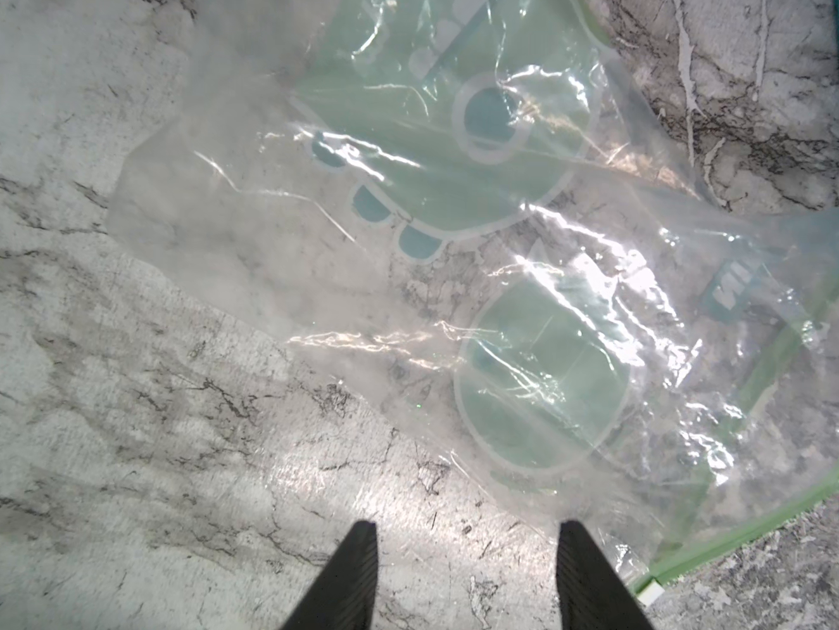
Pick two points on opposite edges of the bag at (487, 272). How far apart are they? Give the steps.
Actual size: about 22.7 cm
Opposite edges: (390, 417), (625, 69)
Size in the image = sqrt((625 - 390)^2 + (417 - 69)^2) = 420 px
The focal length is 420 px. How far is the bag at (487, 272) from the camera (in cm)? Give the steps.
Distance = focal length * actual size / size in the image = 420 * 22.7 / 420 = 22.7 cm
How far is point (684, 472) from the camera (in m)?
0.256
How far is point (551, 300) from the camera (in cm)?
24.4
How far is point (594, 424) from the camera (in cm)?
25.0
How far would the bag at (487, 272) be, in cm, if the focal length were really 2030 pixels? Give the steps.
Distance = focal length * actual size / size in the image = 2030 * 22.7 / 420 = 109.7 cm
